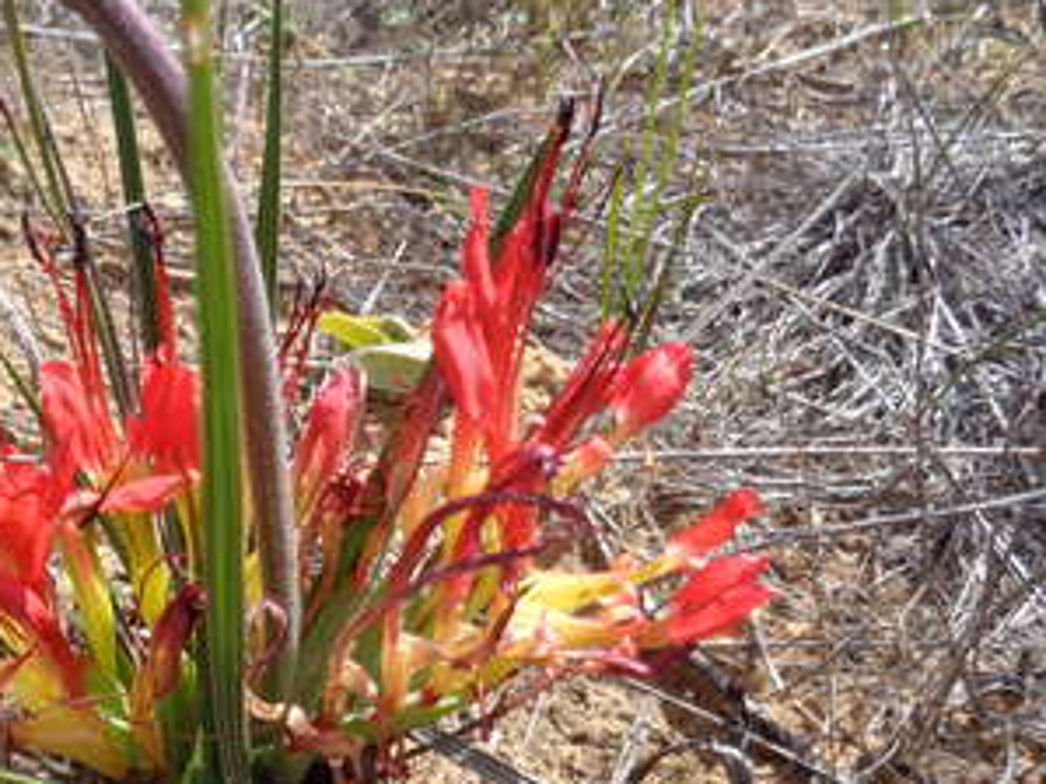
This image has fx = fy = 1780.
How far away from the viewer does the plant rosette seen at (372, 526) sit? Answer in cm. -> The plant rosette seen at (372, 526) sits about 28.8 centimetres away.
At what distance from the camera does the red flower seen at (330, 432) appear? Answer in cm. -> Somewhere near 28.1 centimetres.
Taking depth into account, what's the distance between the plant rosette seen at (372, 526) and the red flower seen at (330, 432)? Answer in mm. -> It's about 18 millimetres.
